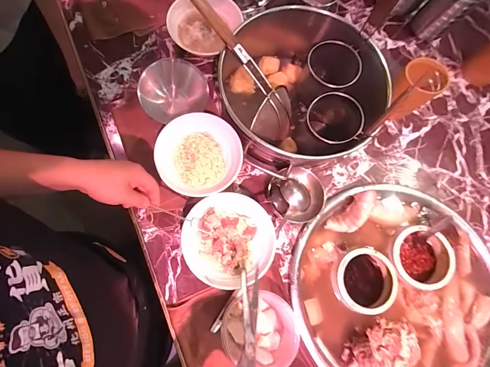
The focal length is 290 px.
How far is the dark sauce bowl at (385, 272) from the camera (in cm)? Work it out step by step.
Endpoints: (365, 247), (365, 315)
True size ≈ 14.4 cm
Size in pixels = 315 − 247 = 68 px
Distance from the camera = focal length × true size ÷ size in pixels = 290 × 14.4 ÷ 68 = 61.4 cm
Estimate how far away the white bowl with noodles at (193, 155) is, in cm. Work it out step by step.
Endpoints: (153, 155), (243, 155)
True size ≈ 19.0 cm
Size in pixels = 243 − 153 = 90 px
Distance from the camera = focal length × true size ÷ size in pixels = 290 × 19.0 ÷ 90 = 61.2 cm
